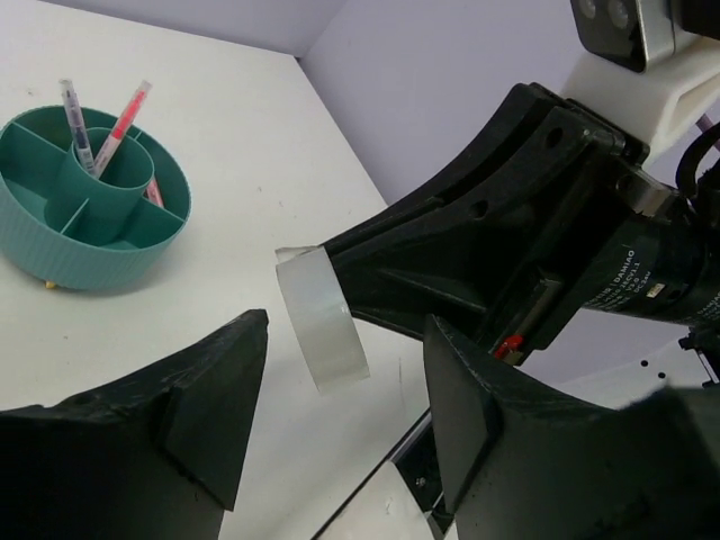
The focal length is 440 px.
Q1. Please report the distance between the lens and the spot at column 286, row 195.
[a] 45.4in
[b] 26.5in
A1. [b] 26.5in

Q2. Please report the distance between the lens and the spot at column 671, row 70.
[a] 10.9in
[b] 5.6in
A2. [b] 5.6in

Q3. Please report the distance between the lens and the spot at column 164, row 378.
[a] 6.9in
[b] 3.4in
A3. [b] 3.4in

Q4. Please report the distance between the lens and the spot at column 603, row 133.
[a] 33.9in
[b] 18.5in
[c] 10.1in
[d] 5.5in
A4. [d] 5.5in

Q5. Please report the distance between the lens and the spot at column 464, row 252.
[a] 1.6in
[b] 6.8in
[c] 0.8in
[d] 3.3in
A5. [b] 6.8in

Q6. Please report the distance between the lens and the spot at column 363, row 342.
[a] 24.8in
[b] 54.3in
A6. [a] 24.8in

